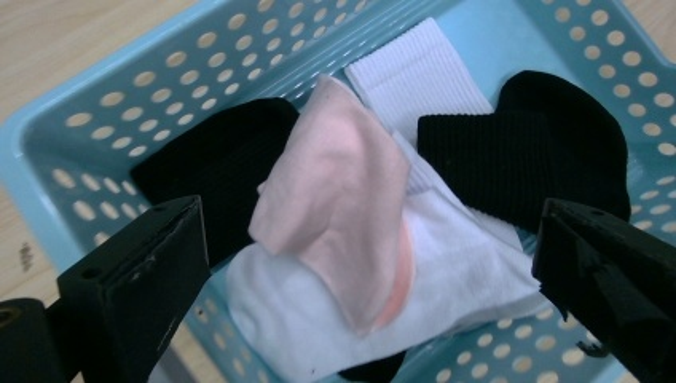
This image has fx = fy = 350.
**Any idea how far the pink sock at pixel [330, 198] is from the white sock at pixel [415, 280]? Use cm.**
6.3 cm

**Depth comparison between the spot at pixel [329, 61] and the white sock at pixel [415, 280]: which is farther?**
the spot at pixel [329, 61]

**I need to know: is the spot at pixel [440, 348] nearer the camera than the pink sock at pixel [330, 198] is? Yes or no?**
no

